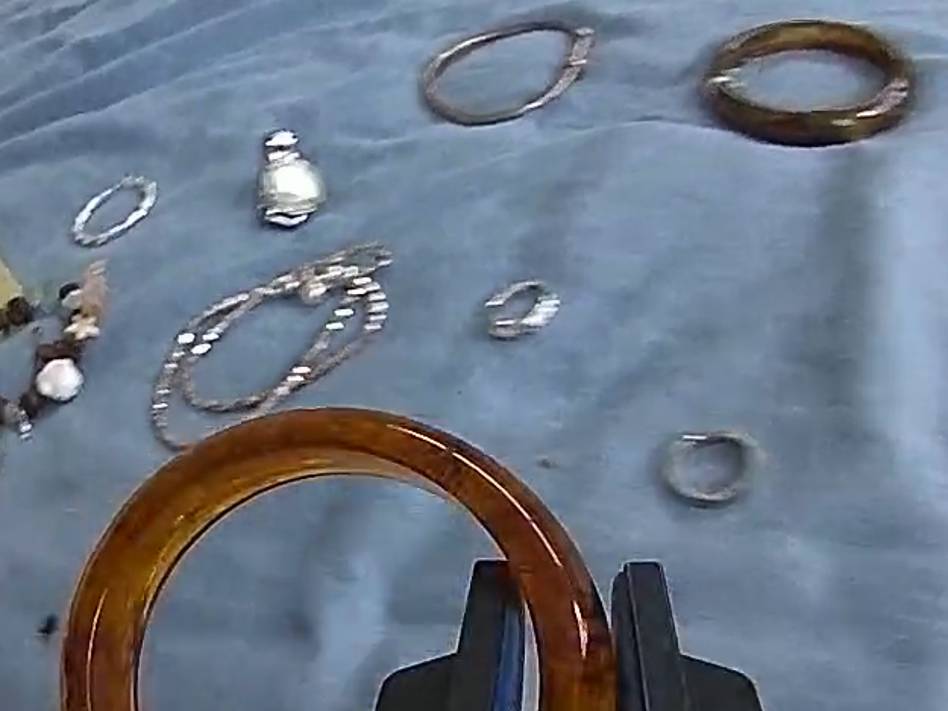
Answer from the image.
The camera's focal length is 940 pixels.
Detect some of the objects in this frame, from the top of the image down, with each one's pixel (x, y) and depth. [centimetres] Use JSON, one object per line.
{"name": "brown bangle", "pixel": [895, 94], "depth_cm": 30.1}
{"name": "silver pendant", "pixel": [290, 188], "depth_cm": 33.4}
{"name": "silver beaded bracelet", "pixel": [346, 282], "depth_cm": 29.6}
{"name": "silver ring", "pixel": [522, 308], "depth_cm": 26.7}

